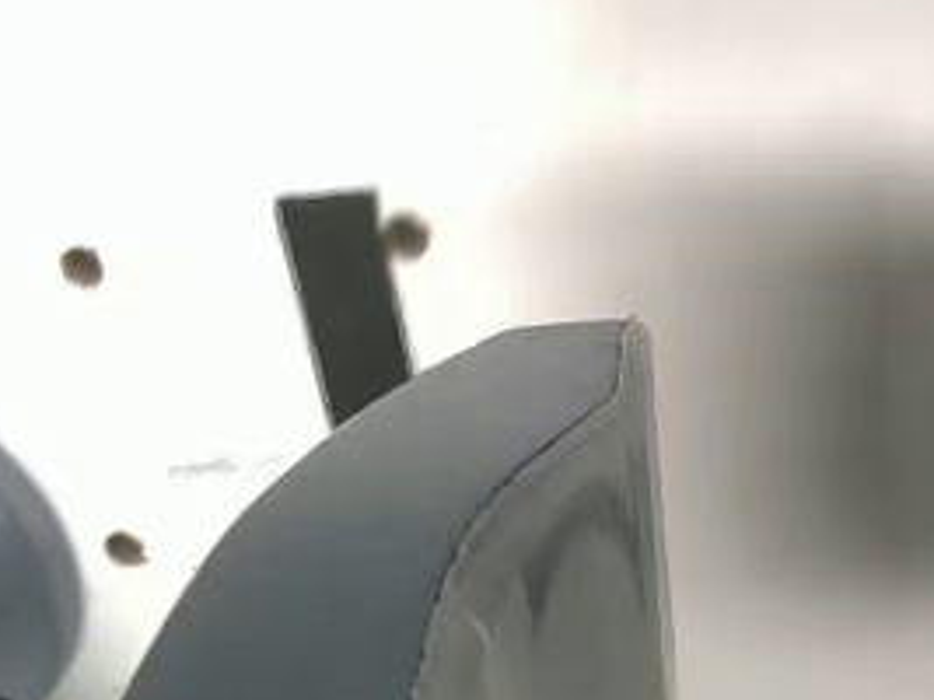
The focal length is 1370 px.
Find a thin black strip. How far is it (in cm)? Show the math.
Location: (337, 257)
Endpoints: (301, 313), (393, 294)
Apparent span = √((393 − 301)² + (313 − 294)²) = 94 px
Real span ≈ 1.9 cm
Distance = focal length × real span ÷ apparent span = 1370 × 1.9 ÷ 94 = 27.7 cm
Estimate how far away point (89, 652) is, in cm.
31.3
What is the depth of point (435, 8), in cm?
23.5
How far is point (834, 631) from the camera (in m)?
0.30
